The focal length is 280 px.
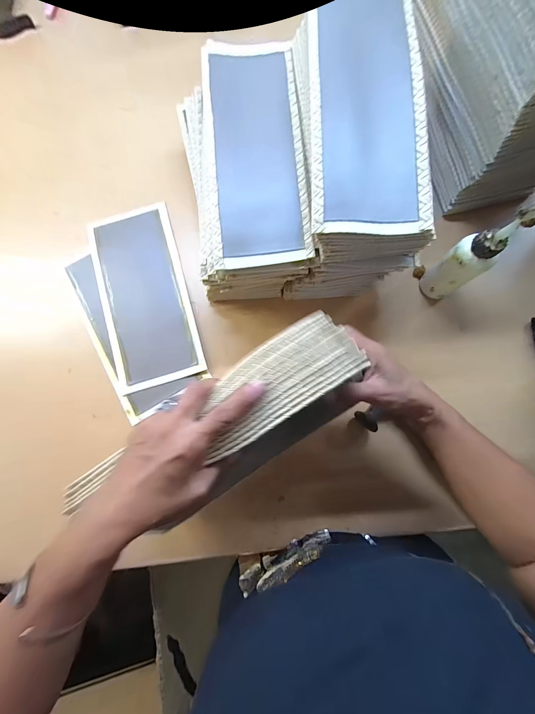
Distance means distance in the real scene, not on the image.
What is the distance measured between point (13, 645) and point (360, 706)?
0.674 ft

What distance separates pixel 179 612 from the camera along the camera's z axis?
52.7 cm

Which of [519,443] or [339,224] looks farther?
[519,443]

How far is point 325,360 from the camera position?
226mm

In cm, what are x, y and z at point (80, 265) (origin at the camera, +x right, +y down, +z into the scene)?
(-29.0, -14.2, 42.7)

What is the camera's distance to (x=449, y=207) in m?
0.400

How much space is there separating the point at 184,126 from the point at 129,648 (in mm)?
1060

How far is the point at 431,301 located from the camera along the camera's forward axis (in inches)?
15.94

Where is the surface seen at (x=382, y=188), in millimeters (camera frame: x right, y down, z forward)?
(108, -159, 259)

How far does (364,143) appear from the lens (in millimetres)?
263

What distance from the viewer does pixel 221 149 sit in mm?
309

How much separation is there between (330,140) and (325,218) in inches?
3.00

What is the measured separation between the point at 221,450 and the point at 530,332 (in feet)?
1.453

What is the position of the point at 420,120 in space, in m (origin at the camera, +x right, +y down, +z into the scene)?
(0.144, -0.223, 0.259)

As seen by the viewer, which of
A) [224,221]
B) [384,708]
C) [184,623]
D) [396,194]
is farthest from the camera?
[184,623]

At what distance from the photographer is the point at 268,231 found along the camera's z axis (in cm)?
30.9

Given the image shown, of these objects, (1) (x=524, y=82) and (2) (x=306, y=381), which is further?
(1) (x=524, y=82)

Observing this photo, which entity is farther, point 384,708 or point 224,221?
point 224,221

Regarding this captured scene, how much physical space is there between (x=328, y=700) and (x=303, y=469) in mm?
221

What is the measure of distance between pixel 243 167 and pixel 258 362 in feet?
0.756

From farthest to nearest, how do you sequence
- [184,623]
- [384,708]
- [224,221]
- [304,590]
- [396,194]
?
[184,623] > [224,221] > [396,194] > [304,590] > [384,708]

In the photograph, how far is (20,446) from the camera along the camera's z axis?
0.699 metres

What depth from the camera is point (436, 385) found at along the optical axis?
347mm
